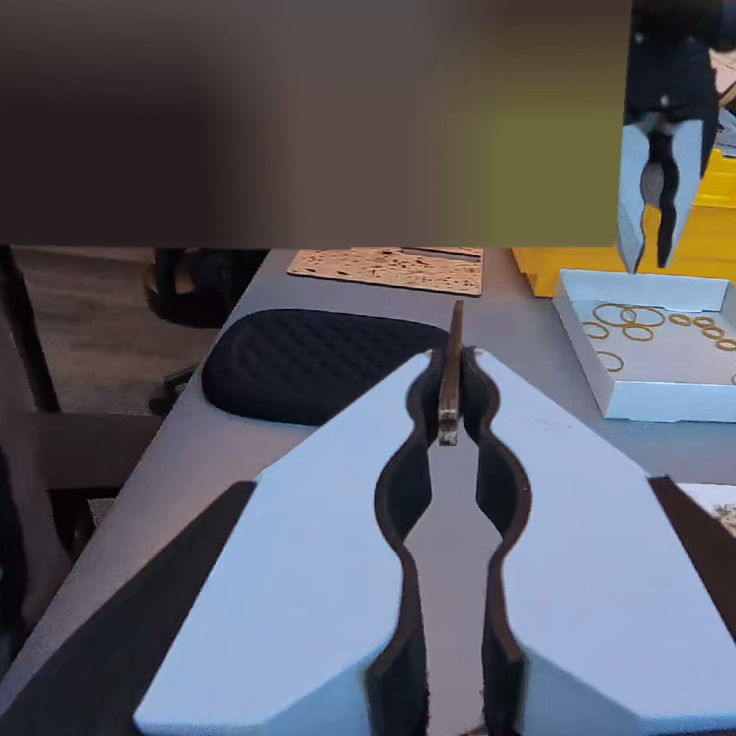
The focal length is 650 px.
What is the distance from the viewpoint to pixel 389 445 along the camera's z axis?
0.102 meters

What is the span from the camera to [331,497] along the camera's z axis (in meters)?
0.093

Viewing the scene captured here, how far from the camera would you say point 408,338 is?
504 mm

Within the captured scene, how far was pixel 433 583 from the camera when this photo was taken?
0.331 m

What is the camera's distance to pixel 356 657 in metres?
0.069

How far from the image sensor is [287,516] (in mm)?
90

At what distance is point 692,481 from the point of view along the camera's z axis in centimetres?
39.7

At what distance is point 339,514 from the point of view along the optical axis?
0.090 meters
